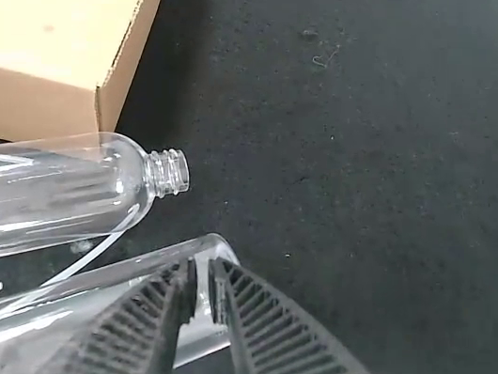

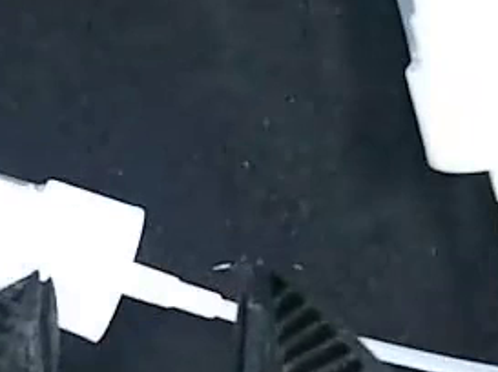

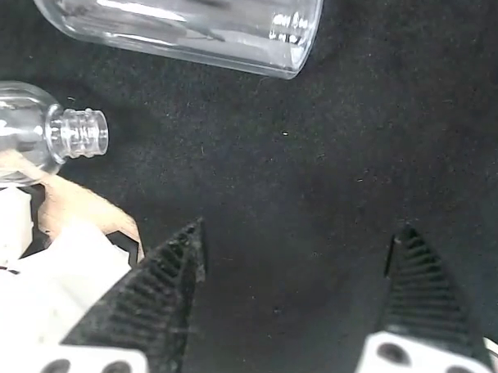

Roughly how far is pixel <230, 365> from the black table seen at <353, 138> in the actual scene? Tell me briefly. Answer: Just about 15.7 centimeters.
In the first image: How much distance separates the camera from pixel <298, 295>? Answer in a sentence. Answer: It's about 18.7 centimeters away.
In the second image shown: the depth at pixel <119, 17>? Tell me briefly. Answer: Around 13.5 centimeters.
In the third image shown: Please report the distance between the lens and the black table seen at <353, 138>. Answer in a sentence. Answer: It's roughly 18.2 centimeters from the lens.
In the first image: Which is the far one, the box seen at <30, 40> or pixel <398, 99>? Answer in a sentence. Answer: It would be pixel <398, 99>.
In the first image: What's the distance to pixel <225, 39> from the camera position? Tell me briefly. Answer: Roughly 24.0 centimeters.
